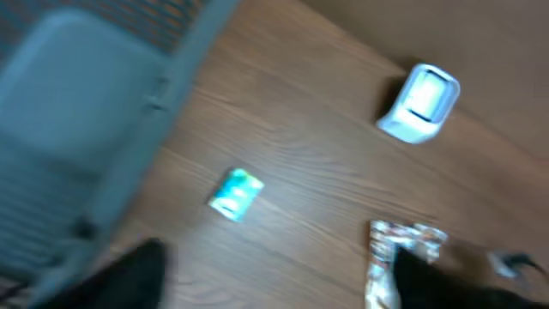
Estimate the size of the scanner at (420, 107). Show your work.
Real size ~ 14.2 cm
Edge pixels: (400, 139), (444, 71)
Size in pixels = sqrt((444 - 400)**2 + (139 - 71)**2) = 81 px
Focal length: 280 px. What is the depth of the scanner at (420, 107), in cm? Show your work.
Distance from the camera = focal length * real size / size in pixels = 280 * 14.2 / 81 = 49.1 cm
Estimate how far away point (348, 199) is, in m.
0.517
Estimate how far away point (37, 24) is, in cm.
38.3
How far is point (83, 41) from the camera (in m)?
0.406
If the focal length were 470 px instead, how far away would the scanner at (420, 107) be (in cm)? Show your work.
Distance from the camera = focal length * real size / size in pixels = 470 * 14.2 / 81 = 82.4 cm
